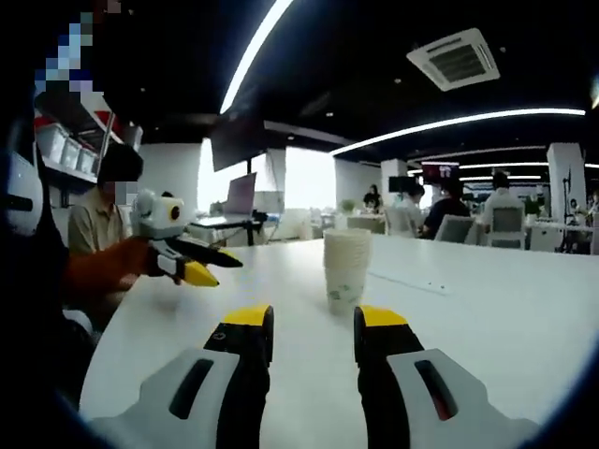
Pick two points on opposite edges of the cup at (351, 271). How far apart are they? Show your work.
True size ≈ 6.2 cm
Edge pixels: (325, 271), (366, 271)
Size in pixels = 366 - 325 = 41 px
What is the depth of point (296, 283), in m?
0.435
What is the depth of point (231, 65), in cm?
192.6
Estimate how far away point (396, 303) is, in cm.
31.6
